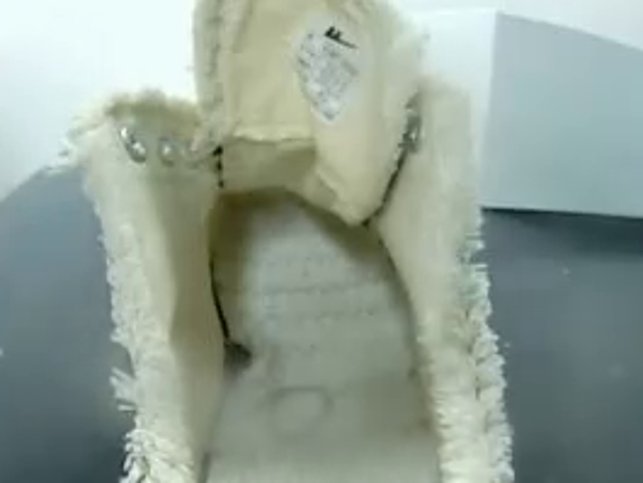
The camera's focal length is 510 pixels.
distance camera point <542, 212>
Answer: 361 mm
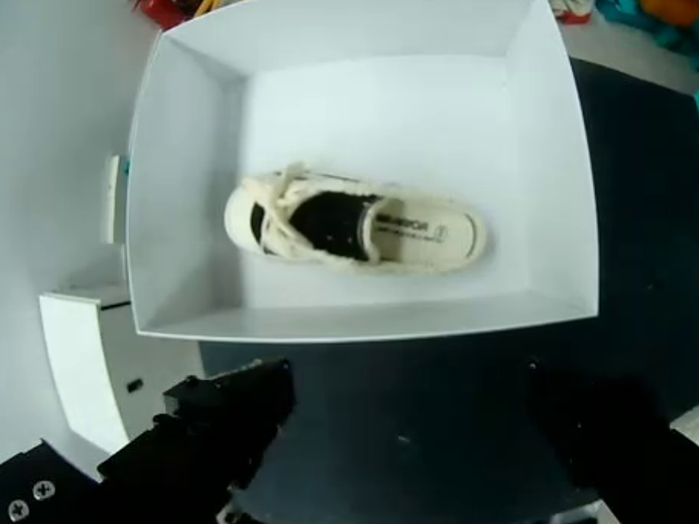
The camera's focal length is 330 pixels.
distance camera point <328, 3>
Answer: 232 mm
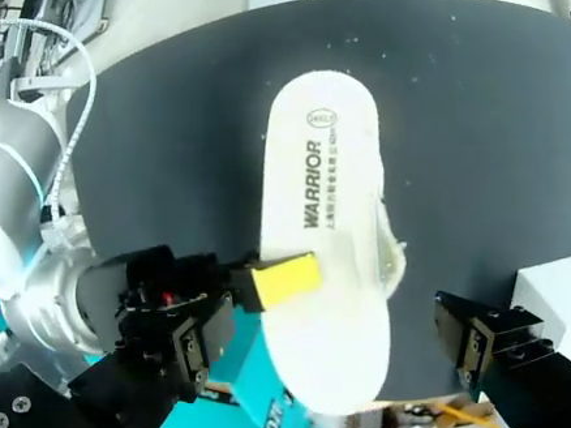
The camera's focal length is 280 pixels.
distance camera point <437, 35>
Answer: 227 mm
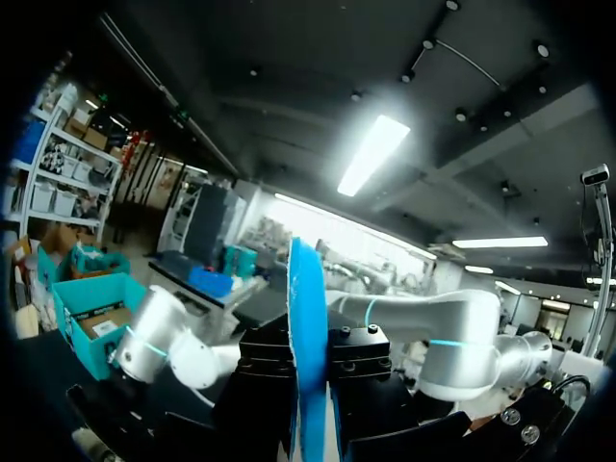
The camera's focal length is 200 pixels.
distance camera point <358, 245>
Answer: 6255 mm
